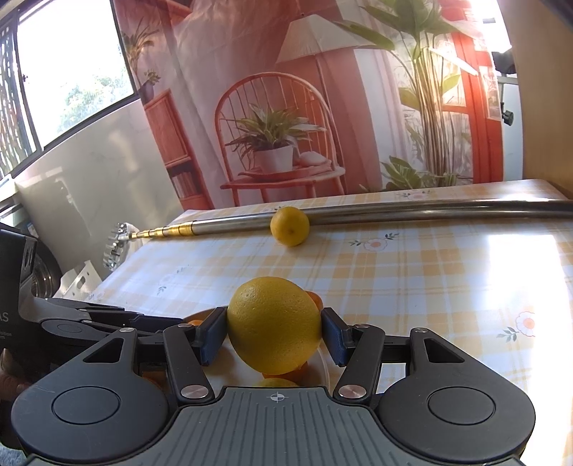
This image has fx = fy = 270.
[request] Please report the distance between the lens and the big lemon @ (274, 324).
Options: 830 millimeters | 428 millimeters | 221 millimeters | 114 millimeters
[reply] 114 millimeters
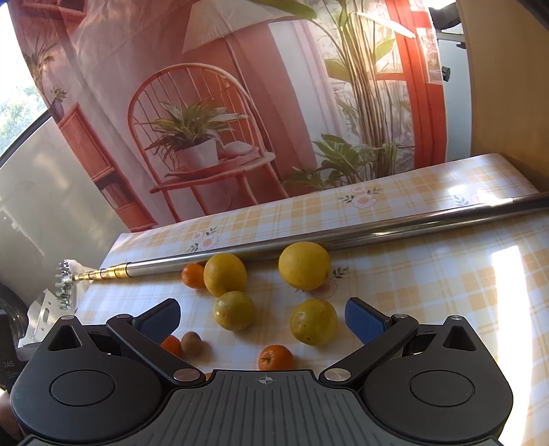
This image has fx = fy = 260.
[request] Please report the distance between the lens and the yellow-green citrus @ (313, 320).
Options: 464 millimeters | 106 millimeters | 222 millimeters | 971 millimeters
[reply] 222 millimeters
